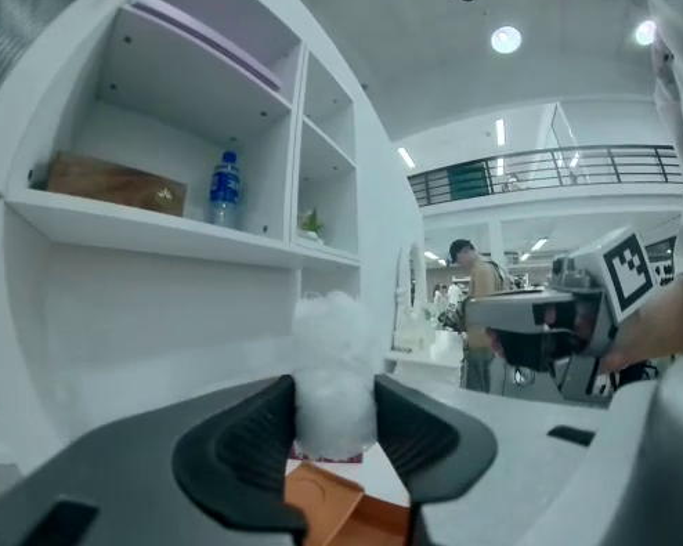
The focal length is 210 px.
Operator: Point to the white fluffy wad. Answer in JSON.
Robot: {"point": [336, 362]}
Operator: The point at (398,228) — depth (m)? Answer in JSON.
Robot: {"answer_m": 1.636}
Operator: How much distance separates the camera from the point at (266,129) (m)? Answer in JSON.
Robot: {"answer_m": 0.427}
